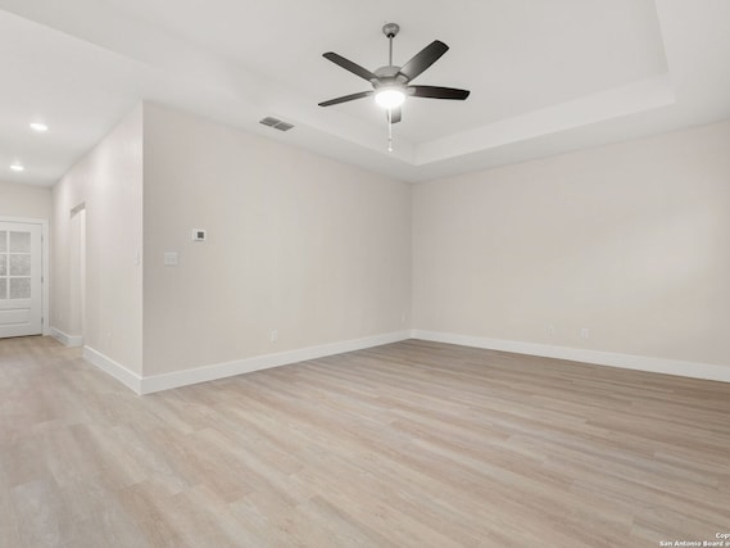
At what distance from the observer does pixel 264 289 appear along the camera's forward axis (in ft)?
15.1

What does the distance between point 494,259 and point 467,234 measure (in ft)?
2.02

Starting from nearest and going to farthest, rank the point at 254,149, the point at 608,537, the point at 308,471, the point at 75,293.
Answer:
the point at 608,537
the point at 308,471
the point at 254,149
the point at 75,293

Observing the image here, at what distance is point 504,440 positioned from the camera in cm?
262

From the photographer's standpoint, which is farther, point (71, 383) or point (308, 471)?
point (71, 383)

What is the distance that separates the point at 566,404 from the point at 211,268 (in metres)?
3.68

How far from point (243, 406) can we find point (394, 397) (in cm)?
135

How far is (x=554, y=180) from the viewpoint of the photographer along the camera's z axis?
17.4 ft

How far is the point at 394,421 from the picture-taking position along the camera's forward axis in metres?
2.97

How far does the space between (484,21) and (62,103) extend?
3974mm

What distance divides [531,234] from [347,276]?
274 cm

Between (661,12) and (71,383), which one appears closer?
(661,12)

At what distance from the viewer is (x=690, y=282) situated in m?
4.36

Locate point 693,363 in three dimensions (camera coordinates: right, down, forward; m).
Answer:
(3.64, 1.00, 4.31)

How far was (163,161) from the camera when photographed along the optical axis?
3.75 meters

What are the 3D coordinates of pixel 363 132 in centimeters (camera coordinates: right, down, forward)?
(-2, -181, 491)

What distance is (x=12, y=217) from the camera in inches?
264

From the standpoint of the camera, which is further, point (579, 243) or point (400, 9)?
point (579, 243)

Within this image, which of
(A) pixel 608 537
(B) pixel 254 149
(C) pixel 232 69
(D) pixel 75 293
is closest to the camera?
(A) pixel 608 537

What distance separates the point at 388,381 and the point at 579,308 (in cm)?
286

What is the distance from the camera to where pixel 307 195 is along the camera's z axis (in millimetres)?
5105

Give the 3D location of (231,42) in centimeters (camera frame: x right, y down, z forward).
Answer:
(-112, -194, 320)

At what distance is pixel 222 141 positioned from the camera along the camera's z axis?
419 cm
